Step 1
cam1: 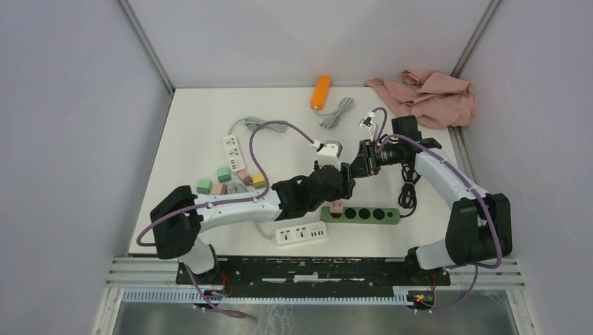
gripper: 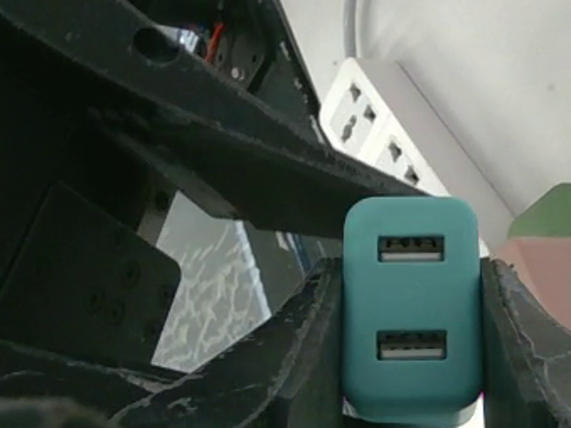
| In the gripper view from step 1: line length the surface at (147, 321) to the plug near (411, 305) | 85mm |
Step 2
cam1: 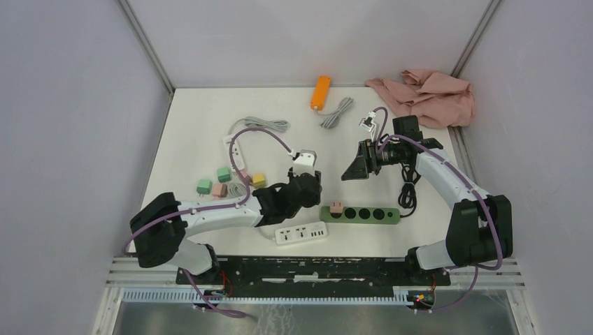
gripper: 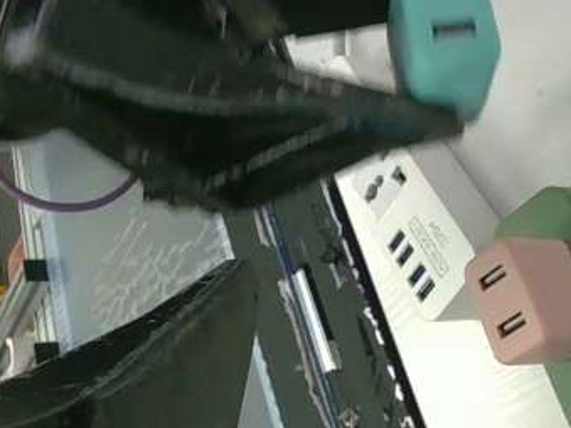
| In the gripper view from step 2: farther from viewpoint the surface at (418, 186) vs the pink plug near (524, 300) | the surface at (418, 186) |
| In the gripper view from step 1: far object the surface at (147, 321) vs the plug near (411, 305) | the surface at (147, 321) |
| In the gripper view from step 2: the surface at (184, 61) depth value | 187mm |
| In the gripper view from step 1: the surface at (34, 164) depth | 163mm |
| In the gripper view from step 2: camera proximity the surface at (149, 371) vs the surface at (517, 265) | the surface at (149, 371) |
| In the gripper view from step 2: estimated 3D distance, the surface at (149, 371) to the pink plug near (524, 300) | 164mm |
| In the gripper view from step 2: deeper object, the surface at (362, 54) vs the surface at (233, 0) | the surface at (362, 54) |
